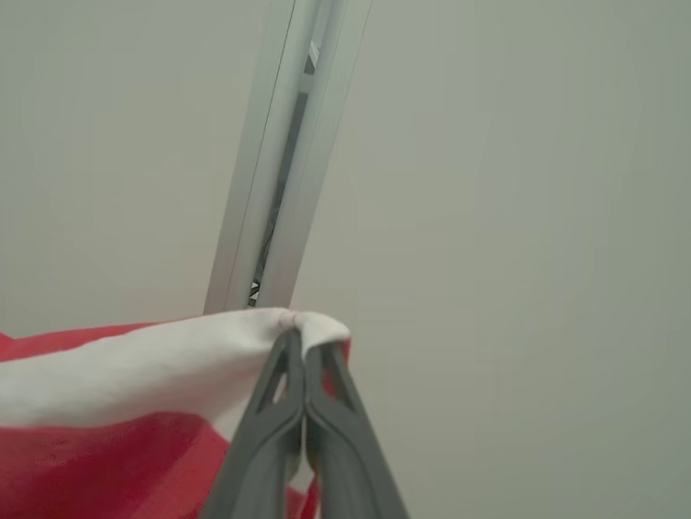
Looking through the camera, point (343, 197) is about 0.36 metres away.
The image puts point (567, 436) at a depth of 0.37 metres.
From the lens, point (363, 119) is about 0.36 metres away.
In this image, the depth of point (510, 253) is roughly 0.38 metres.
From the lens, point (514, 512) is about 0.38 metres away.
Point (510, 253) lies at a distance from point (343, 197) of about 0.14 metres.
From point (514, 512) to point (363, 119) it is 0.34 metres.
